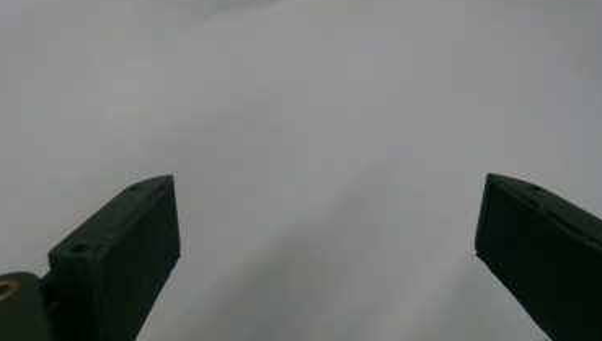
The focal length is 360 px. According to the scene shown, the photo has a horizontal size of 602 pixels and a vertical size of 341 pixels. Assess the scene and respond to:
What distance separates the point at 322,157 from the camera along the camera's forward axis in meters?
0.172

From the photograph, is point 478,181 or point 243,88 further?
point 243,88

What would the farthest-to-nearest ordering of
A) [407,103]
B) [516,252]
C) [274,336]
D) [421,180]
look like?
[407,103], [421,180], [274,336], [516,252]

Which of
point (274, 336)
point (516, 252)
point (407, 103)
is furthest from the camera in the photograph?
point (407, 103)

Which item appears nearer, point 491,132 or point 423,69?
point 491,132

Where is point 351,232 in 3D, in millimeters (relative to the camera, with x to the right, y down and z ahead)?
(21, 26, 152)

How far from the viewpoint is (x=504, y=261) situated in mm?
89

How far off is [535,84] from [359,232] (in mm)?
140

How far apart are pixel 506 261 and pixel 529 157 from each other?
0.360 ft

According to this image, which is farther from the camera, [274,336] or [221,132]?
[221,132]

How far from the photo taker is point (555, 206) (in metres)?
0.078

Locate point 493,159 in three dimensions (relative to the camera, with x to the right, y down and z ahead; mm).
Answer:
(93, -6, 175)

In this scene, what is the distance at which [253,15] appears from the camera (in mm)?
228

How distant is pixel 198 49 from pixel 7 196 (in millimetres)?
123

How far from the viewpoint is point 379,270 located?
14.4 cm

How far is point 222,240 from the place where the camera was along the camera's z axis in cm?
14.8

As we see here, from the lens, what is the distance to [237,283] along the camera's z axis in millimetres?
139

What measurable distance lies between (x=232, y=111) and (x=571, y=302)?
156mm

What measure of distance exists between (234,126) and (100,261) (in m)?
0.125

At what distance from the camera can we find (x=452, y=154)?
0.575ft

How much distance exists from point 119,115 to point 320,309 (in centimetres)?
13.9

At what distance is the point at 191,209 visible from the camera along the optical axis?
0.155 meters

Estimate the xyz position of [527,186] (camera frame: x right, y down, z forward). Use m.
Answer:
(0.055, 0.004, 0.087)
